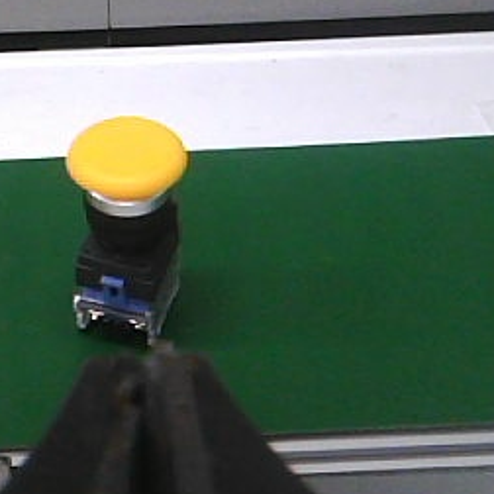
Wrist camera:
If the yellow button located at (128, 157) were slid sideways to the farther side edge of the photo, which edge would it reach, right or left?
right
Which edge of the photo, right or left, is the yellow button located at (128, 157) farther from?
right
